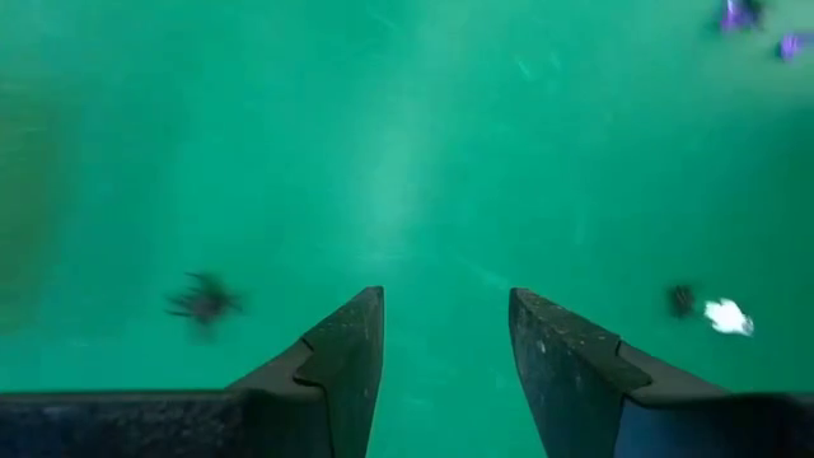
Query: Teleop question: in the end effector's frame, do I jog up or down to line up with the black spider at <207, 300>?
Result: Down.
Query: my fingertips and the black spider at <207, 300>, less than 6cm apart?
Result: Nope.
